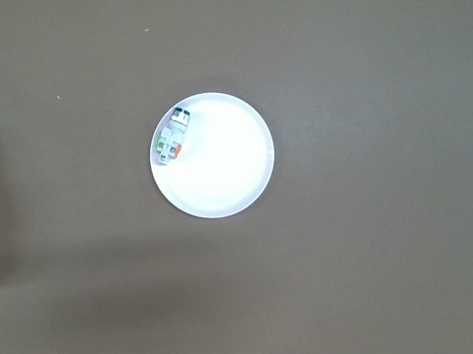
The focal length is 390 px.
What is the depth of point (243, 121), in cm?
58.5
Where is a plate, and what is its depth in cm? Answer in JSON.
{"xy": [220, 171], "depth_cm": 59.8}
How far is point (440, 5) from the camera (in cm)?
56.2
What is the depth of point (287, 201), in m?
0.602
